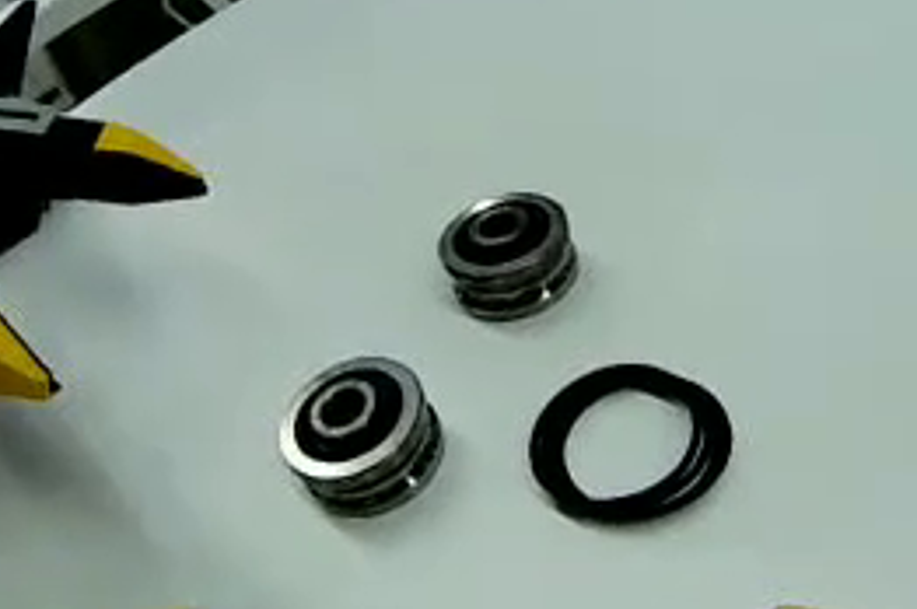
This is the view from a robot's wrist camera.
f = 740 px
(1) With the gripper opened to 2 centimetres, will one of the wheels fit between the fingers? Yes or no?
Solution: no
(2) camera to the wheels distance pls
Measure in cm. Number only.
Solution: 17.9
